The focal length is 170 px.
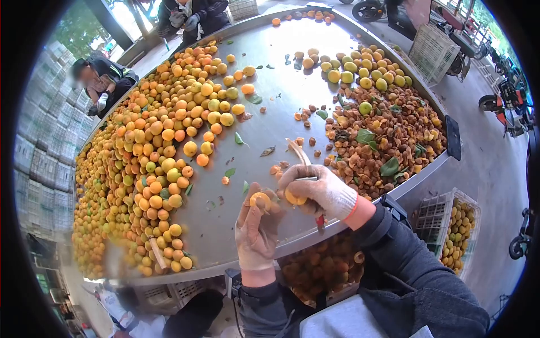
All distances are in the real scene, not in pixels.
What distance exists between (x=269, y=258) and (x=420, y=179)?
17.42 inches

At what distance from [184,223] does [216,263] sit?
0.516ft

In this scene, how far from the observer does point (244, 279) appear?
0.27 m

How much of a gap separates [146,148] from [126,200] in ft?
0.70

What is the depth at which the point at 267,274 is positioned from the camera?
0.886ft

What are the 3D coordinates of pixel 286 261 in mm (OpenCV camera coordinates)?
(33, 336, 582)

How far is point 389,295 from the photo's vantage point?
18.0 cm

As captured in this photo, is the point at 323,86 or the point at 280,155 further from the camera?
the point at 323,86

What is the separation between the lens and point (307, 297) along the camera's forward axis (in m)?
0.52

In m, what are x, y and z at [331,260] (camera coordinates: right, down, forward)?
(0.182, 0.305, 0.513)

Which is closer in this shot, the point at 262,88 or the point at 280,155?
the point at 280,155

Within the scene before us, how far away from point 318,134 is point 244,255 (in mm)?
363

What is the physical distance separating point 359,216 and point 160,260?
1.731 ft

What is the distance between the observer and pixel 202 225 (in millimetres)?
445

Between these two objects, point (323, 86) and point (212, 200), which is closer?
point (212, 200)

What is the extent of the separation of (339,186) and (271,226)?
0.439 feet

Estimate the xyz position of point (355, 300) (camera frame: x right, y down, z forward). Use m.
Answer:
(0.155, 0.256, 0.246)

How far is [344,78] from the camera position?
1.674 feet

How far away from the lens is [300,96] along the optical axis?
0.52m

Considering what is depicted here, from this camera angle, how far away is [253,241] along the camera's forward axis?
0.882ft

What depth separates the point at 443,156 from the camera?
36.1cm
